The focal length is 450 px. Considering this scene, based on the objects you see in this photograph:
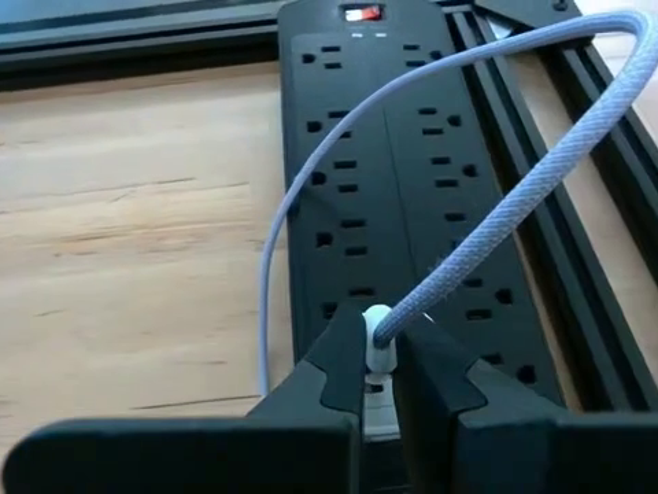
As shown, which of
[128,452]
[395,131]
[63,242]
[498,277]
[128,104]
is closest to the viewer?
[128,452]

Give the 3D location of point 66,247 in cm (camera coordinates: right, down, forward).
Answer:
(-13.3, 0.0, 22.7)

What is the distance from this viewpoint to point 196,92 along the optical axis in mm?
272

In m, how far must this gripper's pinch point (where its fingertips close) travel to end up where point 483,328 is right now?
0.07

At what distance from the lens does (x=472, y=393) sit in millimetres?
63

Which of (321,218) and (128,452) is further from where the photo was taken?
(321,218)

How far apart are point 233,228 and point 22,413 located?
4.74 inches

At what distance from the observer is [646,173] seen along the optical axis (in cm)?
20.3

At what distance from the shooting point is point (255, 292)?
0.21 meters

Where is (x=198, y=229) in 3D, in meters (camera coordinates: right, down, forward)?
(-0.066, -0.009, 0.227)

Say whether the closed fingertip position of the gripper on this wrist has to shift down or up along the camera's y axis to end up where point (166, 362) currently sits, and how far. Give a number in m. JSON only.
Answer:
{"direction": "down", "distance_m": 0.032}

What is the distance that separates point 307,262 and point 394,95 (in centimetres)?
9.3

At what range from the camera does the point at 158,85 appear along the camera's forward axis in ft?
0.91

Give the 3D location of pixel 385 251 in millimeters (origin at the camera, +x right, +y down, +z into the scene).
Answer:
(22, 2, 173)

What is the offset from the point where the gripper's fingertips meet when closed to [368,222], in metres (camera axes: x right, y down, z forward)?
(0.003, -0.029, 0.070)

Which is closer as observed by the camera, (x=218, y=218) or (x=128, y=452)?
(x=128, y=452)

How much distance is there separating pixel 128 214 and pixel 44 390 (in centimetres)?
9.1

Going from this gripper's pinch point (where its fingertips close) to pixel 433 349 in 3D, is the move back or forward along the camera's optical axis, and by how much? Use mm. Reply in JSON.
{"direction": "back", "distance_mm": 30}

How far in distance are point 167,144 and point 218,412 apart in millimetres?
152

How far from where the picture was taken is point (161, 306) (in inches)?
8.22

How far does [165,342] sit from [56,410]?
0.168ft

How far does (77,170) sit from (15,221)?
41 millimetres

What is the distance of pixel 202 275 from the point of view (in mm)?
215

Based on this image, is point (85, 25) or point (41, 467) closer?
point (41, 467)

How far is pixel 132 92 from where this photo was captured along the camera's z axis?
0.906 ft

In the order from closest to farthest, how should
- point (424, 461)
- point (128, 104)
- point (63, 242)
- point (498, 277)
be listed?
point (424, 461) < point (498, 277) < point (63, 242) < point (128, 104)

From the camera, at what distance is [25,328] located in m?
0.21
